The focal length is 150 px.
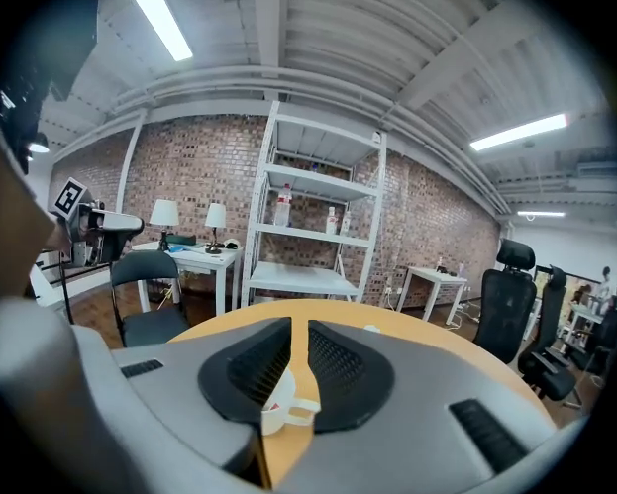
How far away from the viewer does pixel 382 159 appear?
1.06 meters

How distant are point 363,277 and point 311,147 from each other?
1.27 metres

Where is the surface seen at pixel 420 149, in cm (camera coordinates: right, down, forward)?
(165.4, -142.7, 169.2)

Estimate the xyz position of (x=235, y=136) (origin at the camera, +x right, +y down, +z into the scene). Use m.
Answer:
(-0.826, -1.270, 1.374)

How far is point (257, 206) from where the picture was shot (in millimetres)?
938

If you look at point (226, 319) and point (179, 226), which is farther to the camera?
point (179, 226)

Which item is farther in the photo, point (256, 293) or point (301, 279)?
point (256, 293)

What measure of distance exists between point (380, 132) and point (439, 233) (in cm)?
174.1

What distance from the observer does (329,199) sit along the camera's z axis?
5.177ft

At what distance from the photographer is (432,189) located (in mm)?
1827

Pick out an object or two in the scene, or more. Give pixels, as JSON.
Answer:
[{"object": "cup", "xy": [279, 397]}]

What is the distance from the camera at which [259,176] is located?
905 mm

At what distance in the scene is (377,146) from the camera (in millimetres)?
1035

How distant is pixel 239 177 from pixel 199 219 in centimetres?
65.2

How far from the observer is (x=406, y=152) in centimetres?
167.4

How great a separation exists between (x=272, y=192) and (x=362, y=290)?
1304mm

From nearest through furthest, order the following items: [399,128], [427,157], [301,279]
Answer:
[301,279], [399,128], [427,157]

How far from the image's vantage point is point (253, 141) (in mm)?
1414
